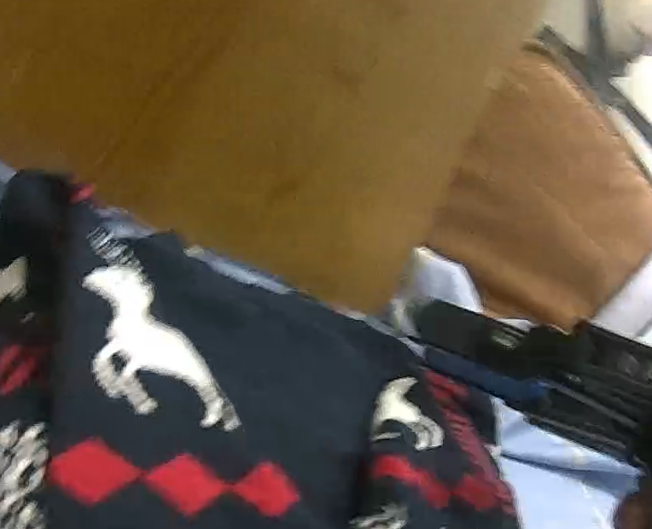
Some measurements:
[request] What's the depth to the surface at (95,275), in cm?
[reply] 22.7 centimeters.
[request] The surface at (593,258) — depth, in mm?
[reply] 596 millimeters.
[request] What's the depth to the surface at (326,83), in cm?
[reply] 38.2 centimeters.
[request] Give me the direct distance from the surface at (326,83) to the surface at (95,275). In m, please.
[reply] 0.211 meters.
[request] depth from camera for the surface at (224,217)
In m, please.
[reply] 0.399 meters.
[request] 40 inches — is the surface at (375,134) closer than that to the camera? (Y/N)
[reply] Y.
